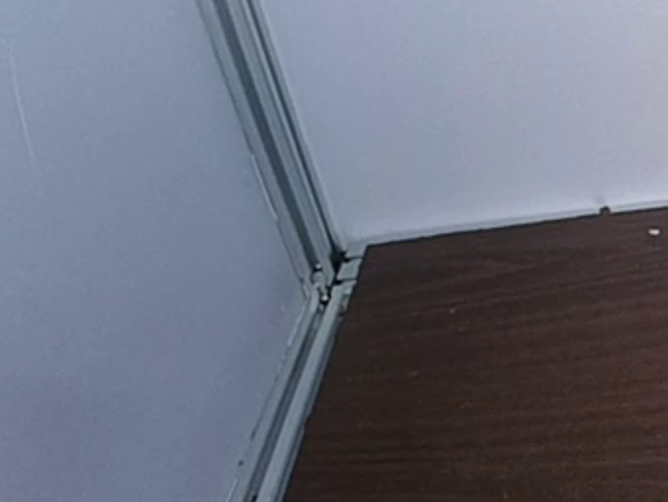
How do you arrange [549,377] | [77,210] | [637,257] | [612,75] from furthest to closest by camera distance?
[612,75], [637,257], [549,377], [77,210]

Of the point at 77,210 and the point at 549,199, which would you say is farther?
the point at 549,199

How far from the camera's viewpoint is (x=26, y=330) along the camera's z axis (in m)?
0.25

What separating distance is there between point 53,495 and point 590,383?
24.9 centimetres

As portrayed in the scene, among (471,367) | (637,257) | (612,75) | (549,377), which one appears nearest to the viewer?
(549,377)

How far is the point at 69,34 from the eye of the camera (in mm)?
296

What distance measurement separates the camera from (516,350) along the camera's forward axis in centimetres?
33.9

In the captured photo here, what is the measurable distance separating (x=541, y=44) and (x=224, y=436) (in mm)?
322

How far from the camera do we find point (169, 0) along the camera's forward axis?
38.9cm

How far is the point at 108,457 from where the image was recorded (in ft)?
0.90

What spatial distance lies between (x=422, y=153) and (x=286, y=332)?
0.16 metres

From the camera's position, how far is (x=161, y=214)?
1.170ft

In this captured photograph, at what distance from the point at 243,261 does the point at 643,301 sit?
25.2 centimetres

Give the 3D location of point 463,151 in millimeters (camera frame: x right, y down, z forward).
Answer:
(93, -72, 469)

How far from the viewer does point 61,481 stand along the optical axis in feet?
0.80

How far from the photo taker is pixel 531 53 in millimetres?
420

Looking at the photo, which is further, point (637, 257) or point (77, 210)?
point (637, 257)

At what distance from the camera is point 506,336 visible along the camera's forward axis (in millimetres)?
351

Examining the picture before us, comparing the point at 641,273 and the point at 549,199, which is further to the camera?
the point at 549,199

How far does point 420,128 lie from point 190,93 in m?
0.17

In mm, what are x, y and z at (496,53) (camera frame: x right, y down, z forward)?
(108, -136, 427)

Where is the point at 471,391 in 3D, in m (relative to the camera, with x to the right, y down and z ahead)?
(0.069, 0.071, 0.323)

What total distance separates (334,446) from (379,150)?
0.784 ft
